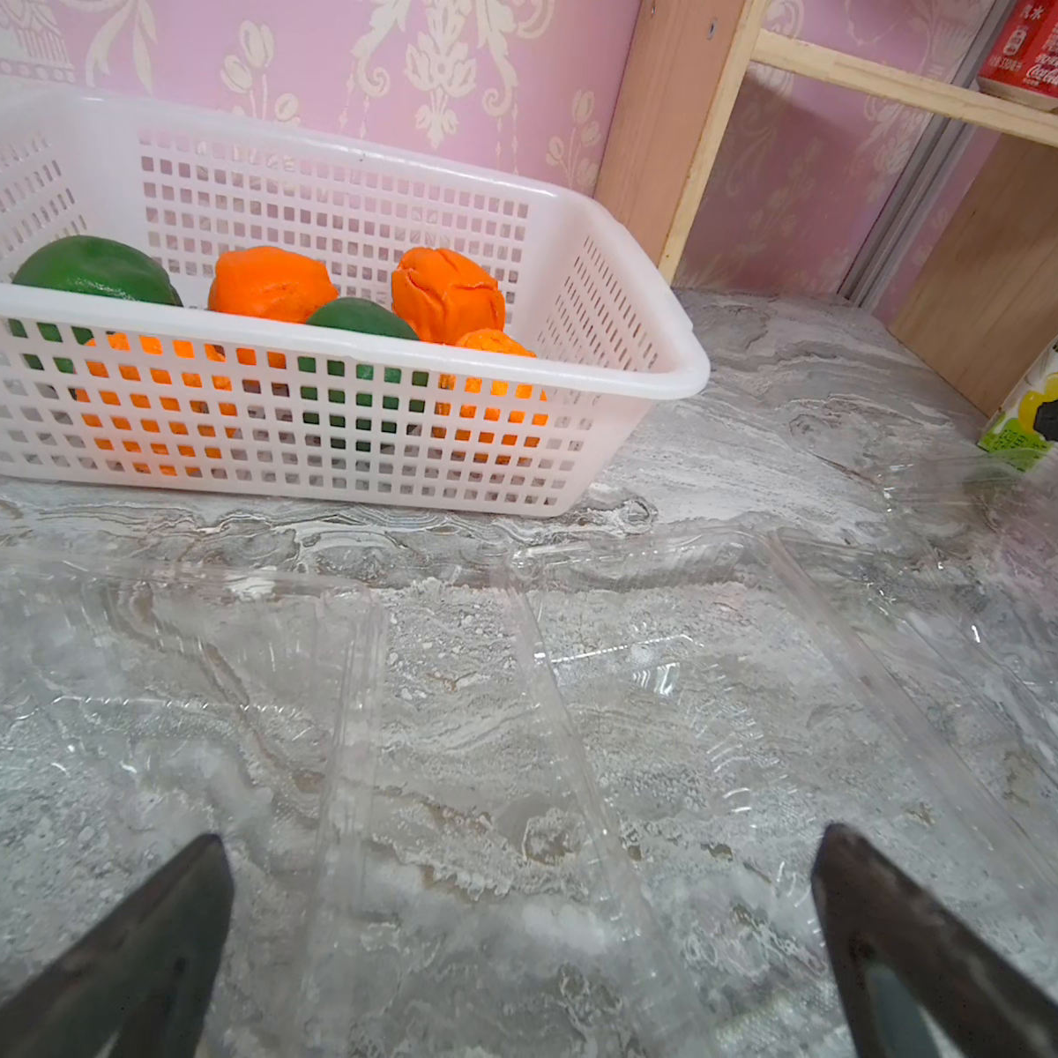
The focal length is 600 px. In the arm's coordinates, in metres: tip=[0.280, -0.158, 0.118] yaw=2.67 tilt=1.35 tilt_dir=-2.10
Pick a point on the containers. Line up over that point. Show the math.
Containers: at (688, 715)
Where the gripper would land: (436, 1033)
Error right in the picture ~ 0.098 m
Error up in the picture ~ 0.106 m
Picture right, in the arm's axes = (cos(yaw), sin(yaw)) = (cos(2.67), sin(2.67)) = (-0.891, 0.454)
Picture up, in the arm's axes = (-sin(yaw), cos(yaw)) = (-0.454, -0.891)
Move = error right * picture right + error up * picture up = 0.098 * (-0.891, 0.454) + 0.106 * (-0.454, -0.891) = (-0.135, -0.050) m
Goal = tip + move = (0.280, -0.158) + (-0.135, -0.050) = (0.145, -0.208) m
Distance to move = sqrt((-0.135)**2 + (-0.050)**2) = 0.144 m
Lined up before moving (within 0.02 m)? 0.144 >= 0.02, so no
